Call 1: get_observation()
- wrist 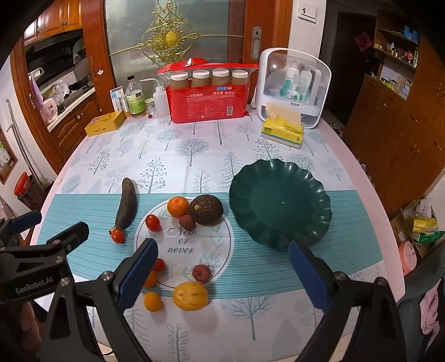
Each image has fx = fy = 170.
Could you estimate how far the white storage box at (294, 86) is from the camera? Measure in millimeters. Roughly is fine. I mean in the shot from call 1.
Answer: I'd say 493 millimetres.
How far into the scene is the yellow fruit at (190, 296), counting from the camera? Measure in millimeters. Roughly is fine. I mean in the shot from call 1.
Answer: About 209 millimetres from the camera.
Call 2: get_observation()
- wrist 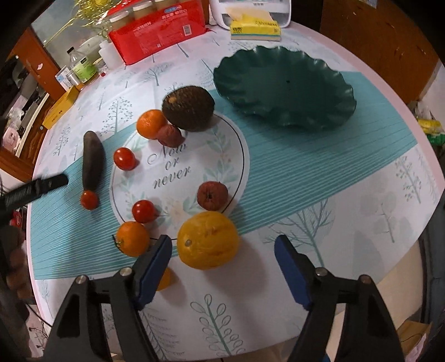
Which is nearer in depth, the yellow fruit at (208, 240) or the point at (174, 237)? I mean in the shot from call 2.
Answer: Going with the yellow fruit at (208, 240).
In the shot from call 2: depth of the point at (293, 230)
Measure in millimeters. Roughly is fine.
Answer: 162 millimetres.
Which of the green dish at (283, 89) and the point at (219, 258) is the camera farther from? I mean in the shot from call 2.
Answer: It's the green dish at (283, 89).
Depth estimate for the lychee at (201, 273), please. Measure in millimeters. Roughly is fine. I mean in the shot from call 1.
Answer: 253 millimetres or so.
